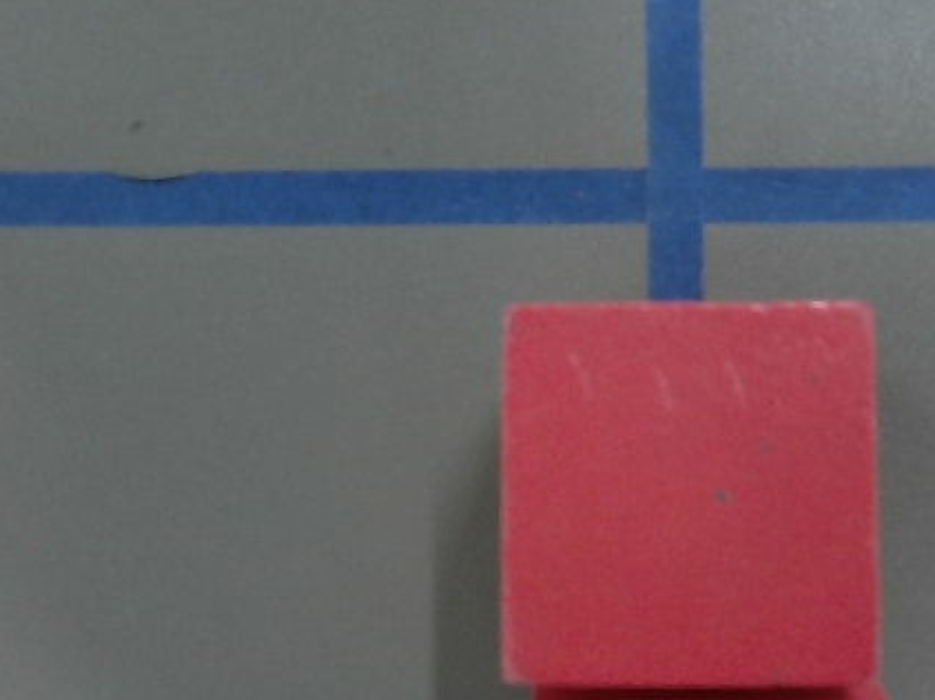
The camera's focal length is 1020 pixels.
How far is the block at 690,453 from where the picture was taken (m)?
0.135
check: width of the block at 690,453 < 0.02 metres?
no
